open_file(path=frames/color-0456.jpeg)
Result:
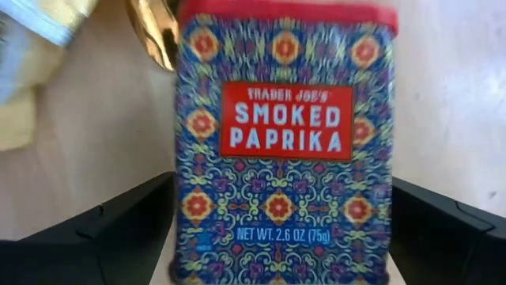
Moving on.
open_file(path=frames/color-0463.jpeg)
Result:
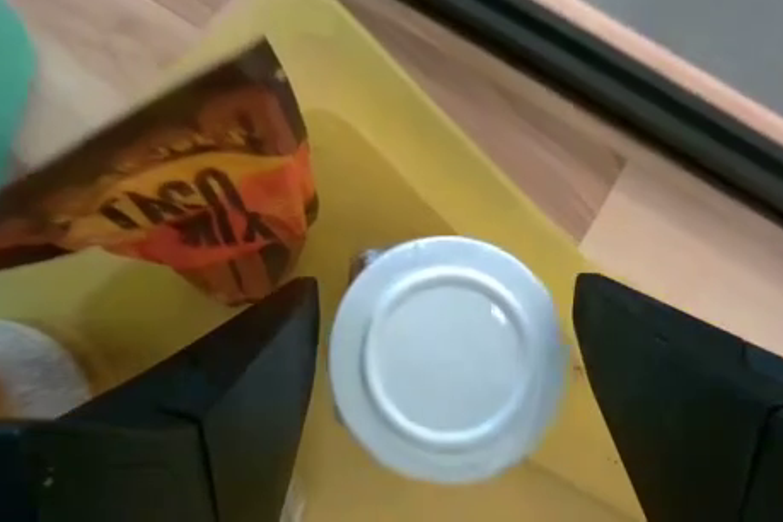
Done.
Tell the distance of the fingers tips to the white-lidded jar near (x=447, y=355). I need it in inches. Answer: 0.4 inches away.
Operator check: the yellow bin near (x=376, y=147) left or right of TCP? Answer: Left for the yellow bin near (x=376, y=147).
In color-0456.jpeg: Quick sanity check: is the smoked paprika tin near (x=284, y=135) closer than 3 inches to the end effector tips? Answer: Yes.
